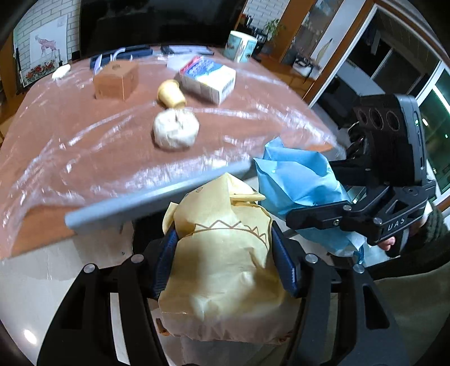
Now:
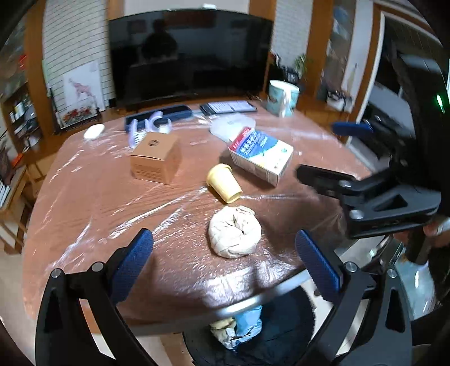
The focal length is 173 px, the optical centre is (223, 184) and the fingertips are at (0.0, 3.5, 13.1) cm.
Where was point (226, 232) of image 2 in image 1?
[167, 125]
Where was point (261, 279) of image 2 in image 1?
[197, 168]
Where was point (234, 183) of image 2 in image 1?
[180, 94]
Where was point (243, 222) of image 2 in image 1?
[183, 120]
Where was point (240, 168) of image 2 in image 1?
[189, 91]
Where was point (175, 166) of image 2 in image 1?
[131, 87]
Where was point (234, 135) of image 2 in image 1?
[186, 63]
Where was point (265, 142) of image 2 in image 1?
[211, 67]
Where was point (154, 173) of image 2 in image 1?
[113, 91]
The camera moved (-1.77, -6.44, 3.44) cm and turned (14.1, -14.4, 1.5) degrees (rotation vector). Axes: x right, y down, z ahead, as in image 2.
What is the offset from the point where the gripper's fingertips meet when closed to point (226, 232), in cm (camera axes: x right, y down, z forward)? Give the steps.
Match in image 1: (167, 125)
Lens distortion: too large to triangulate
Depth ≈ 15.9 cm
Right of the camera ≈ 0.3 cm
Down from the camera ≈ 4.6 cm
From the fingertips = (right, down, depth) - fingertips = (0.3, 4.6, 15.9) - (0.0, 3.5, 13.1) = (0.3, 1.1, 2.8) cm
Between the fingers? no
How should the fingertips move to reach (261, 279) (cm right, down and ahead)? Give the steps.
Match in image 1: (197, 168)
Lens distortion: too large to triangulate
Depth ≈ 15.1 cm
Right of the camera ≈ 3.8 cm
Down from the camera ≈ 9.5 cm
From the fingertips = (right, down, depth) - fingertips = (3.8, 9.5, 15.1) - (0.0, 3.5, 13.1) = (3.8, 6.0, 2.0) cm
Between the fingers? no
